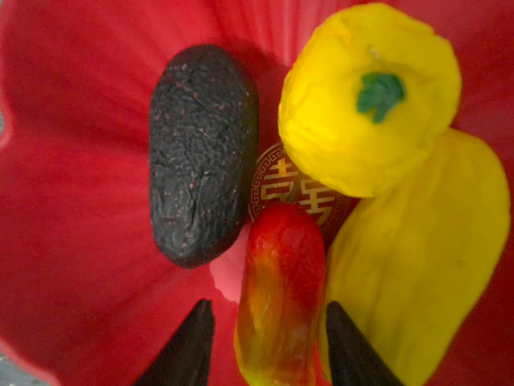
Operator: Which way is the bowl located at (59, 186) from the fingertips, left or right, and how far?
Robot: left 3.4 inches
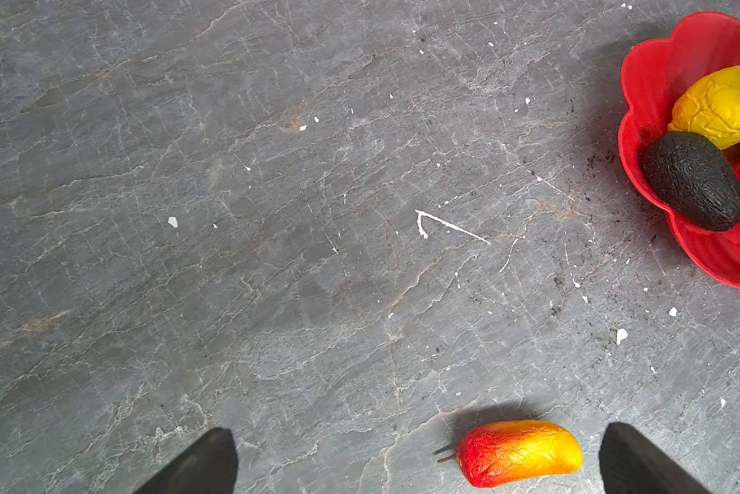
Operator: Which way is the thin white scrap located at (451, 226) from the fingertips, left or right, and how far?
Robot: right 1.2 inches
